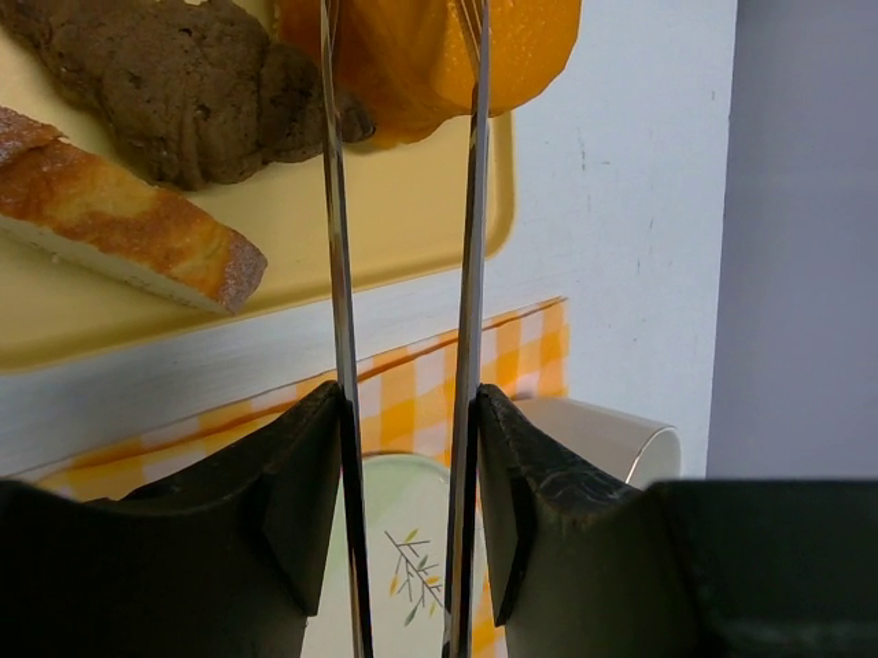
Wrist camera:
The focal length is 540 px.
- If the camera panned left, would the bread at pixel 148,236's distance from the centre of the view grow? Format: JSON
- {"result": "no"}
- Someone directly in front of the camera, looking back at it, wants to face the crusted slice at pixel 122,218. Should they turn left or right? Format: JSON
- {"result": "right"}
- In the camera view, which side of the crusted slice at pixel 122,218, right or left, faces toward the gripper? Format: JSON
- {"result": "right"}
